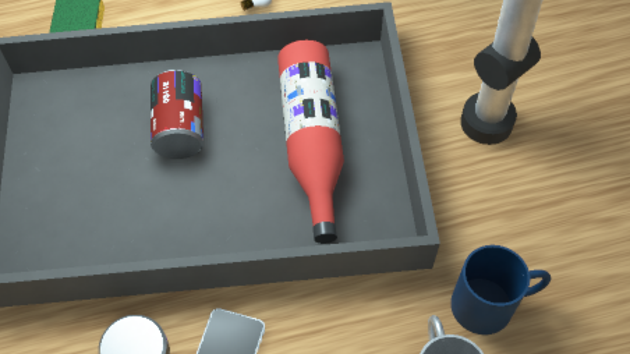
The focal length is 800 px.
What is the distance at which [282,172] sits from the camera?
1138 mm

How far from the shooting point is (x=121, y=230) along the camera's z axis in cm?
109.1

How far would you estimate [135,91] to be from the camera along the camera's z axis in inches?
47.68

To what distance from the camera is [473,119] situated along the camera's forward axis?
3.752 ft

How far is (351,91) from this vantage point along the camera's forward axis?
47.60 inches

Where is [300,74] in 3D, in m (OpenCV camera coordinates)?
(-0.021, -0.144, 1.132)

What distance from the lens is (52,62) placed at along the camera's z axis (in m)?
1.215

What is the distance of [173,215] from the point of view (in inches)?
43.42

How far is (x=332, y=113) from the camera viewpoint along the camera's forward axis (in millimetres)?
1112

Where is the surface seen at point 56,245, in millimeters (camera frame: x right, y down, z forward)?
(-353, 94, 1079)

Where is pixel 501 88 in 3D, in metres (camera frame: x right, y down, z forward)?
(0.238, -0.114, 1.046)

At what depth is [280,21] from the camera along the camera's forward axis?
3.918 ft
